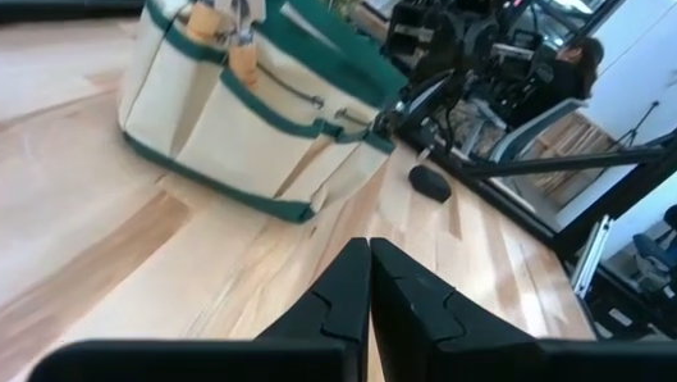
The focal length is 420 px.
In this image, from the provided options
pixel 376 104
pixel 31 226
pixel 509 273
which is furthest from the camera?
pixel 509 273

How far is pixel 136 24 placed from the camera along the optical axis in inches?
19.92

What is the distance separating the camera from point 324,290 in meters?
0.074

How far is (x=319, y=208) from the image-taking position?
0.381 metres

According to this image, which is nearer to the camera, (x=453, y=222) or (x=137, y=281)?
(x=137, y=281)

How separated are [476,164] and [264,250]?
1.917 feet

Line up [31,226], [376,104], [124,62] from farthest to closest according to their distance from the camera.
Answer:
1. [124,62]
2. [376,104]
3. [31,226]

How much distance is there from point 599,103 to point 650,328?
3640 millimetres

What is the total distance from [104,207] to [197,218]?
0.066m

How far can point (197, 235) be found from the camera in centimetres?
30.8

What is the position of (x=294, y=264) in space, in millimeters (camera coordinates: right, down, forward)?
(-36, 61, 345)

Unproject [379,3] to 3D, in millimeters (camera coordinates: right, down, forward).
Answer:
(190, -872, 1915)

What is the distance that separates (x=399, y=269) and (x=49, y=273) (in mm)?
222

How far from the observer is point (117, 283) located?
242mm

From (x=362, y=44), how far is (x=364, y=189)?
0.278 m

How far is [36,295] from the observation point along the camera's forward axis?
211 mm

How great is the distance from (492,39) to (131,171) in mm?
461

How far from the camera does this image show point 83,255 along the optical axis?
0.796 feet

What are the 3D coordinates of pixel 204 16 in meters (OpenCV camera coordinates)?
(-0.087, -0.113, 0.266)

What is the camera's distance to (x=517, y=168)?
2.599ft

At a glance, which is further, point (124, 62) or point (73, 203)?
point (124, 62)

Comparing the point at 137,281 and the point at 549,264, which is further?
the point at 549,264

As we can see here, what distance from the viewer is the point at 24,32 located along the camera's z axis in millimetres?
368
